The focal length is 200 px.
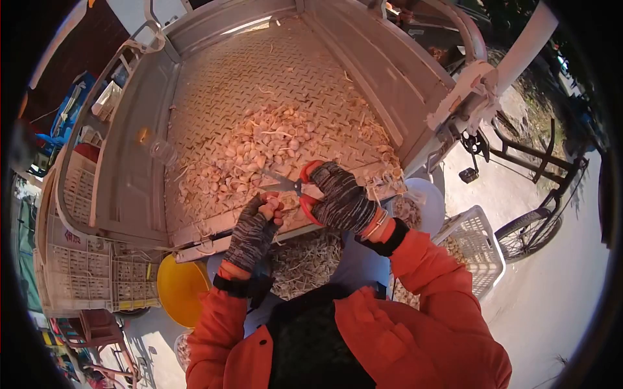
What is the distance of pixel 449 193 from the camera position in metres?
0.96

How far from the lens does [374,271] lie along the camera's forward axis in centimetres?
47.4

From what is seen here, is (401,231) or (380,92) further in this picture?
(380,92)

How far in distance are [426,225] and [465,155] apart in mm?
775

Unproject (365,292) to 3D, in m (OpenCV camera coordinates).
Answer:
(0.093, 0.163, 0.309)

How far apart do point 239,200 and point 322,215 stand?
286 mm

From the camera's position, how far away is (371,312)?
249 millimetres

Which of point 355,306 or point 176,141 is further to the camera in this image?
point 176,141

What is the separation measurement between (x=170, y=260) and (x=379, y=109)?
98.0 centimetres

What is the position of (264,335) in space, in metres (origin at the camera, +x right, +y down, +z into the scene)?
(-0.076, 0.219, 0.259)

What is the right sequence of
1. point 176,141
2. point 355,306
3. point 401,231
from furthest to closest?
point 176,141
point 401,231
point 355,306

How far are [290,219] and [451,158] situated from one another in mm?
1155

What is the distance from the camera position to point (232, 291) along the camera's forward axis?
0.31 metres

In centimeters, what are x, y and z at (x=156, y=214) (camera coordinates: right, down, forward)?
(-50.0, 5.1, 49.8)

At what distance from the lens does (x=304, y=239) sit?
875mm

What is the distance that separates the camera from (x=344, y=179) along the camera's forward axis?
11.83 inches

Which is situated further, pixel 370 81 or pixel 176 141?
pixel 176 141

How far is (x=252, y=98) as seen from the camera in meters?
0.60

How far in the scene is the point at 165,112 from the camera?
626 mm

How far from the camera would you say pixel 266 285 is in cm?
36.0

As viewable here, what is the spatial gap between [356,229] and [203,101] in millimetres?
743

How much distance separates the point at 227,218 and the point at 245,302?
0.25 meters

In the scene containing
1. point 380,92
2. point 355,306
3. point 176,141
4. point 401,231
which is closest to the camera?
point 355,306
